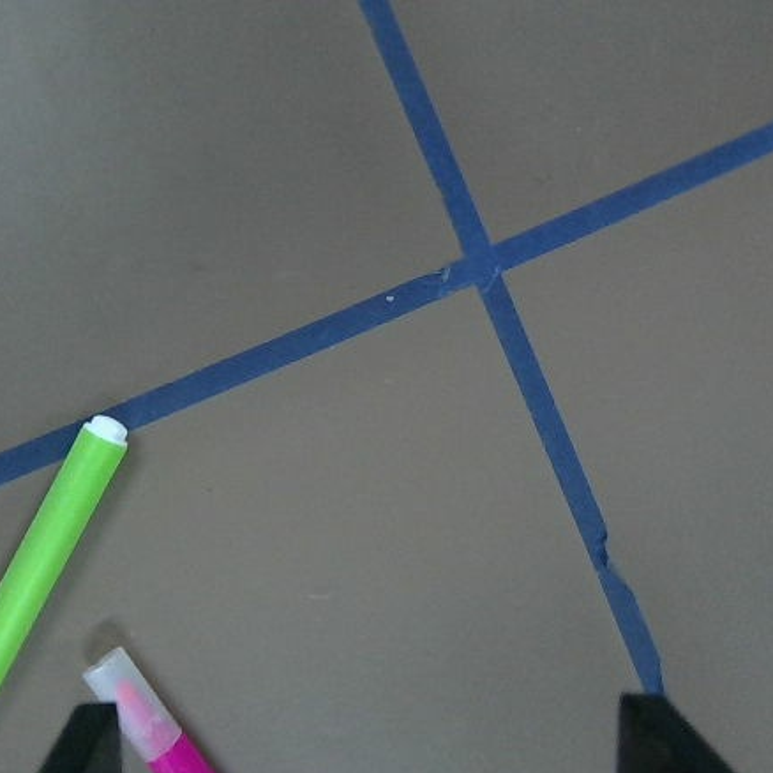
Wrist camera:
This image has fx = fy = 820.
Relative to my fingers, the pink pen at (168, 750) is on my left.
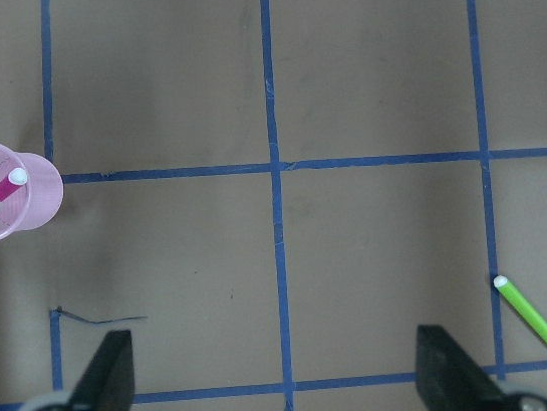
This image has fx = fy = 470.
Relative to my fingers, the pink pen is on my left.
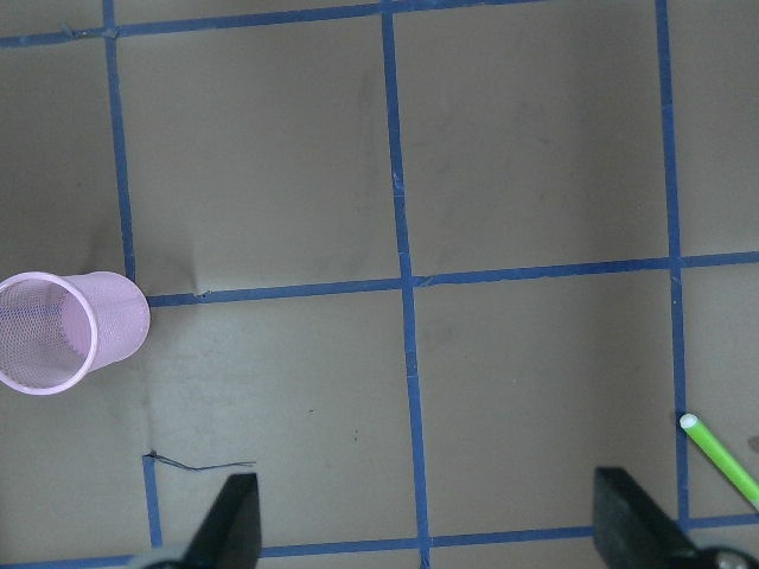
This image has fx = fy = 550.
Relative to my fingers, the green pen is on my right.
